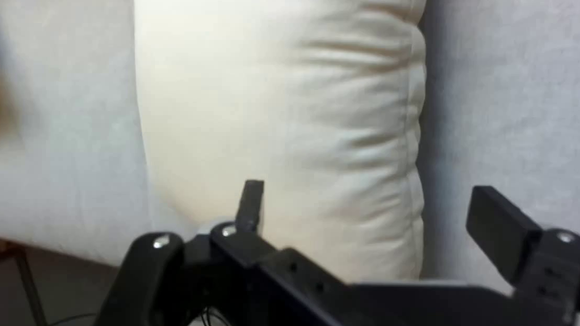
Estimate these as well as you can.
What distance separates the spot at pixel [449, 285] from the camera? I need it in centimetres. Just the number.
9.7
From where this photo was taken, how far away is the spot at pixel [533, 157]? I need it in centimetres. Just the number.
24.8
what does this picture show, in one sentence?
a black robot gripper is held over a cream pillow lying on light gray upholstery.
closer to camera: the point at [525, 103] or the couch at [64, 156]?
point at [525, 103]
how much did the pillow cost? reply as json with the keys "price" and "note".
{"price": null, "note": "can't tell the price from a photo"}
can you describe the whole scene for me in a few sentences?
a cream-colored pillow with wrinkles along one side rests on pale grayish fabric that looks like a couch. black gripper parts with shiny screws reach in from the bottom and right edges. the lower left corner is darker, with a thin dark leg-like piece and a bit of cable.
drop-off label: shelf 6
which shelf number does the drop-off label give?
the label says shelf 6.
